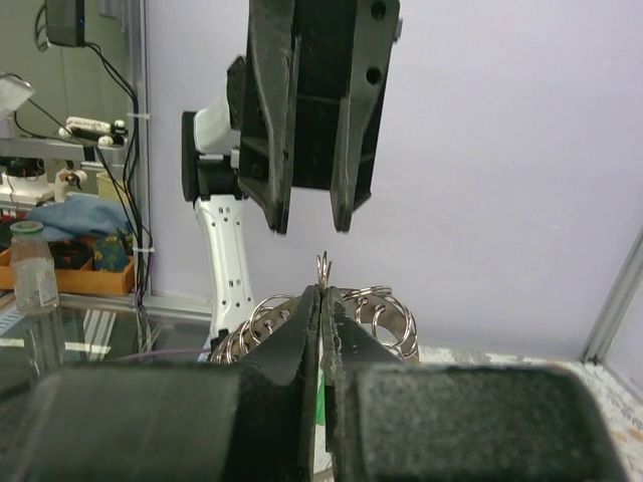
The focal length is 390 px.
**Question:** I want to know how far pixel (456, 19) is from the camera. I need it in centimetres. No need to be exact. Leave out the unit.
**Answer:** 66

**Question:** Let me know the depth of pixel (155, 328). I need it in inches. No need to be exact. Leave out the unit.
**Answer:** 30

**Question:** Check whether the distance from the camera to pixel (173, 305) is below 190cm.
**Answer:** Yes.

